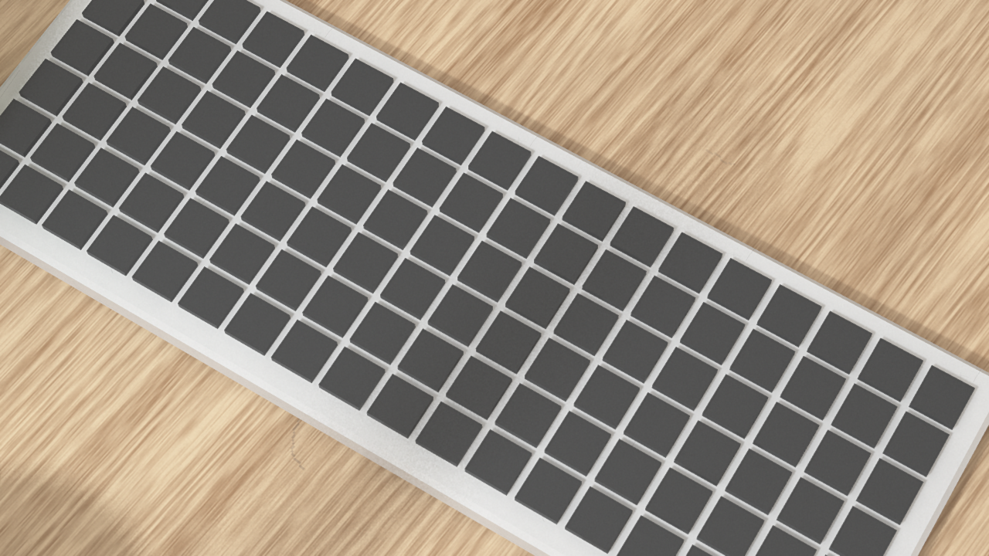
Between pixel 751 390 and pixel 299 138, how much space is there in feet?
0.59

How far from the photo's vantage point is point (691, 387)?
68.6 cm

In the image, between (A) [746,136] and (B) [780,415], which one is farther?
(A) [746,136]

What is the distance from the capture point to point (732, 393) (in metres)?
0.69

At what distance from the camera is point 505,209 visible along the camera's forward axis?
0.71 metres

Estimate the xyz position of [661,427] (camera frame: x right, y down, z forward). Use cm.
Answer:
(5.5, 4.9, 68.1)

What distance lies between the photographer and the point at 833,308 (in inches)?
27.58

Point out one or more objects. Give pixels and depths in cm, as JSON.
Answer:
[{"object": "keyboard", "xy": [468, 293], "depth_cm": 70.1}]

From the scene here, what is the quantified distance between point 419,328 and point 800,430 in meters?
0.13

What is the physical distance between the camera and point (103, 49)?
741mm

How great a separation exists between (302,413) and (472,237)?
8.4 cm

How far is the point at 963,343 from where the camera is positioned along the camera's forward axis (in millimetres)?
710

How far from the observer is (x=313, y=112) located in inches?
28.87

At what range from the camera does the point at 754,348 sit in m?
0.69

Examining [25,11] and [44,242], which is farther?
[25,11]

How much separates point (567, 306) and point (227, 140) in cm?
13.5

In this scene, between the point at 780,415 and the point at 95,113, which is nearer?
the point at 780,415

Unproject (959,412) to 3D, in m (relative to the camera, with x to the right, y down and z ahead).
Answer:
(0.153, 0.044, 0.682)
